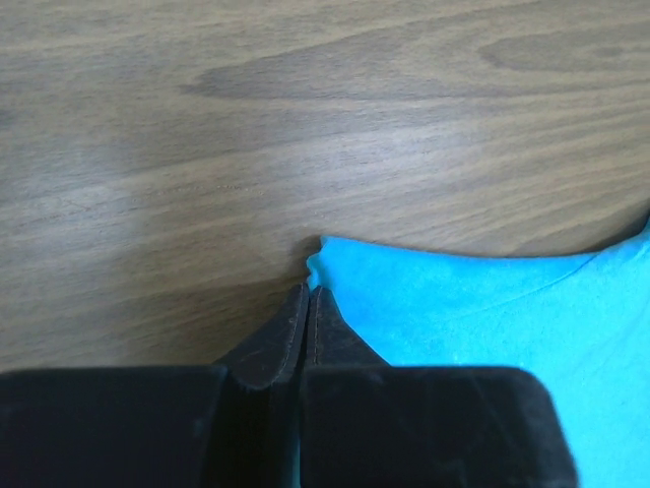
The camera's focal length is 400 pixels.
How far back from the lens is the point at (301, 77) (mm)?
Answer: 143 mm.
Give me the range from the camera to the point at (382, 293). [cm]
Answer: That's 16.7 cm.
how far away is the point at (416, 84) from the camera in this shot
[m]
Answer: 0.160 m or so.
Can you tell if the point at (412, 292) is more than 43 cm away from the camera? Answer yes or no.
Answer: No
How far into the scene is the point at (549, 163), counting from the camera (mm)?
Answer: Depth: 193 mm.
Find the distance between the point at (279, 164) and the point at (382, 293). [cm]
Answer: That's roughly 6.8 cm.
